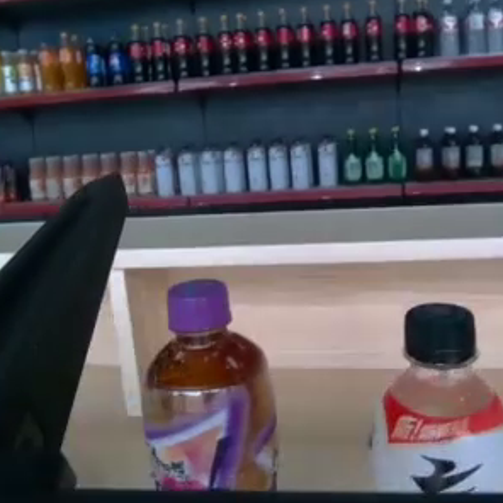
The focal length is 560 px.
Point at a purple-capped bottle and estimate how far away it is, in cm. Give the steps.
Pixel: (206, 400)
Opposite edges: (143, 389), (270, 383)
Size in the image = √((270 − 143)² + (389 − 383)²) = 127 px
Real size ≈ 5.3 cm
Distance = focal length × real size ÷ size in the image = 560 × 5.3 ÷ 127 = 23.4 cm
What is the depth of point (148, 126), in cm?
224.0
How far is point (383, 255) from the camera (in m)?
0.468
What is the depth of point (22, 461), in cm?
6.3
